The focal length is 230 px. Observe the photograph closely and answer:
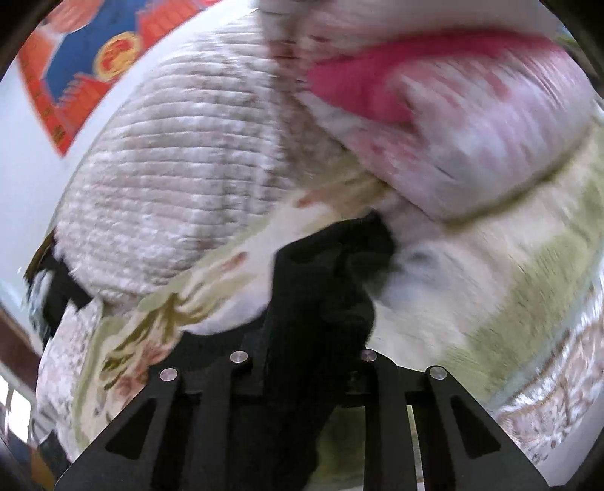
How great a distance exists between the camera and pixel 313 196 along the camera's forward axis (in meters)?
0.378

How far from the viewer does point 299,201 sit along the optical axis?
1.262 feet

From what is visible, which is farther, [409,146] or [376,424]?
[409,146]

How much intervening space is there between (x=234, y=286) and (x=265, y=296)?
7.1 centimetres

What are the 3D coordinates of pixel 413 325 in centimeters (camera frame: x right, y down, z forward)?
(8.2, 5.2, 14.8)

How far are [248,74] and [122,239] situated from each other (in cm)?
52.5

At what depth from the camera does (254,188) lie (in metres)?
0.488

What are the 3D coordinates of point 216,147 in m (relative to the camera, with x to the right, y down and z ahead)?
(-0.175, -0.221, 0.425)

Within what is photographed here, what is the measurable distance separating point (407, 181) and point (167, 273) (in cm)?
57.7

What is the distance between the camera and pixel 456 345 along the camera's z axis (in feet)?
0.396

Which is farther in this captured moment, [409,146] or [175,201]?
[175,201]

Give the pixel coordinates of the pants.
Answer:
[325,272]

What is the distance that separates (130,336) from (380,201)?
59.6 cm

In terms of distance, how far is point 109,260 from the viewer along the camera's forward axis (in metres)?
0.510

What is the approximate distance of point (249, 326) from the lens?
9.83 inches

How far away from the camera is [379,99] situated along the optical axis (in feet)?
0.705

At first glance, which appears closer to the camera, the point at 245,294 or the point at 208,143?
the point at 245,294

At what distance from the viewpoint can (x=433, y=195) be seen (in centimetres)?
18.9
